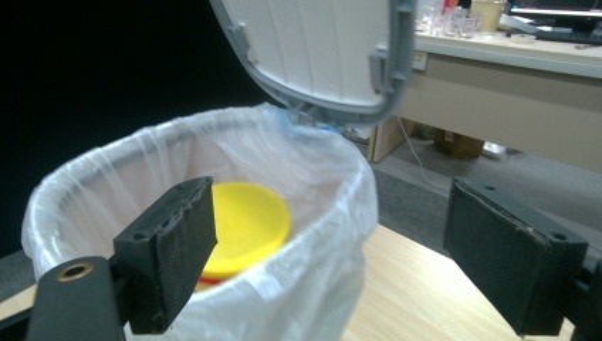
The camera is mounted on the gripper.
How much farther away does the surface at (500,118) sit than the surface at (477,253)? A rough figure will do. Approximately 1.24 metres.
please estimate depth for the surface at (95,85)
A rough figure will do. Approximately 0.93 metres.
Camera-to-surface at (371,266) range? A rough figure will do. Approximately 0.44 metres.
Of the two, the surface at (511,84) and the surface at (252,135), which one is farther back? The surface at (511,84).
Tell me how far into the scene the surface at (419,94) sits, measured from the camera. A rough figure will do. Approximately 1.48 metres.
